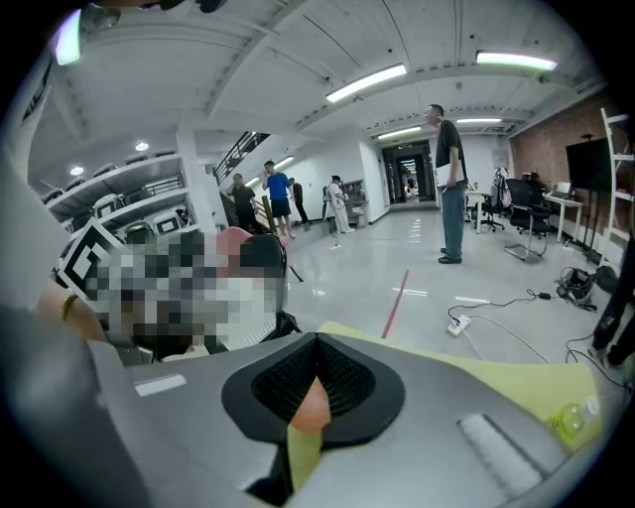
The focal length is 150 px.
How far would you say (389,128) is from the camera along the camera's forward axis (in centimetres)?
320.6

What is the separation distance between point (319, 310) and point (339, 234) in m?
2.635

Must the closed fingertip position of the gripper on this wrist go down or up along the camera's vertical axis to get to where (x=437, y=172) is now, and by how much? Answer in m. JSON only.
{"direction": "up", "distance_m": 0.988}

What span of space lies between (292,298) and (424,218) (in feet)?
12.963

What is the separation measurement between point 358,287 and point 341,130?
423.9 centimetres

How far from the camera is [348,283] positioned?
5.226ft

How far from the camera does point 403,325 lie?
90.7 cm

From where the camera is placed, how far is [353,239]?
3031mm

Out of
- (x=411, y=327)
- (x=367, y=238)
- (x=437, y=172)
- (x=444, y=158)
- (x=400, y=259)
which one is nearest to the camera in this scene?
(x=411, y=327)

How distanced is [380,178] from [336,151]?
6.015ft

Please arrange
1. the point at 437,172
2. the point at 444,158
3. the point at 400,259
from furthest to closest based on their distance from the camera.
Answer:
the point at 400,259, the point at 437,172, the point at 444,158

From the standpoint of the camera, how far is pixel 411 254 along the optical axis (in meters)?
1.852

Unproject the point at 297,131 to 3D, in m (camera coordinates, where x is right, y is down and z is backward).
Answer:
(-0.483, -2.992, -2.868)

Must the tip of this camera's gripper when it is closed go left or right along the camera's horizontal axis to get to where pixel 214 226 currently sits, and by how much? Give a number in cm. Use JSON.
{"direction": "left", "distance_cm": 143.0}

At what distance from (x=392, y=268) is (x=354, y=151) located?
348.0cm

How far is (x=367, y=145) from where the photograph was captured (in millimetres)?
3728

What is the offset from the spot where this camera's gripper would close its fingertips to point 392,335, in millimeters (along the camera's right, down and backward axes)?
(496, 450, -758)

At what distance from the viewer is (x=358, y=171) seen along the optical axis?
3613mm

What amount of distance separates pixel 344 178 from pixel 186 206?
377.7cm

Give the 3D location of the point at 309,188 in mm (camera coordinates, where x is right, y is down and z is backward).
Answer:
(-289, -2354, -4668)

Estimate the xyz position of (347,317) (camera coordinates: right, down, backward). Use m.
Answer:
(0.237, 0.465, -1.131)

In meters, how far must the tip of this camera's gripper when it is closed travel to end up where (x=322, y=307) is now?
1.284

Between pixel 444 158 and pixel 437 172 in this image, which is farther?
pixel 437 172

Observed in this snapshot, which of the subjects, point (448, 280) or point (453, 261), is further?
point (453, 261)

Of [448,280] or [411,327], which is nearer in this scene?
[411,327]

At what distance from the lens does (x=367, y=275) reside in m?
1.645

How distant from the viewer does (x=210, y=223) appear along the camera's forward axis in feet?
5.838
